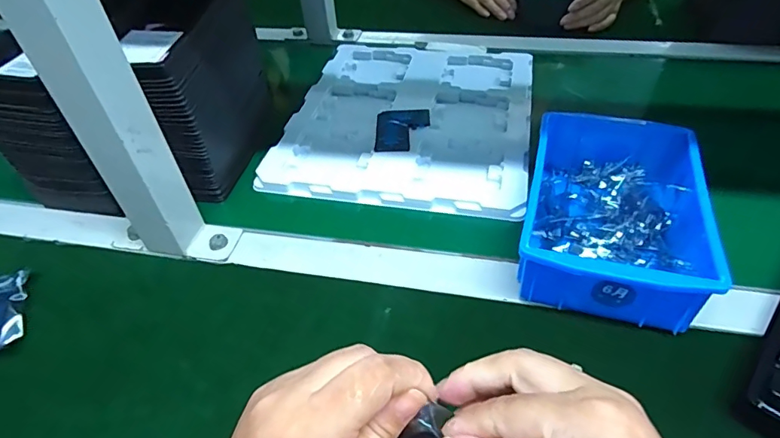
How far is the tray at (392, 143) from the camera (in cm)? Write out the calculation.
Edges: (257, 166), (528, 195)
Real size ~ 32.9 cm
Size in the image = sqrt((528 - 257)**2 + (195 - 166)**2) = 273 px
Focal length ~ 480 px
Distance = focal length * real size / size in the image = 480 * 32.9 / 273 = 57.8 cm
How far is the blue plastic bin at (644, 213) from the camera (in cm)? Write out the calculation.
Edges: (624, 118), (624, 321)
Real size ~ 17.1 cm
Size in the image = 321 - 118 = 203 px
Distance = focal length * real size / size in the image = 480 * 17.1 / 203 = 40.4 cm
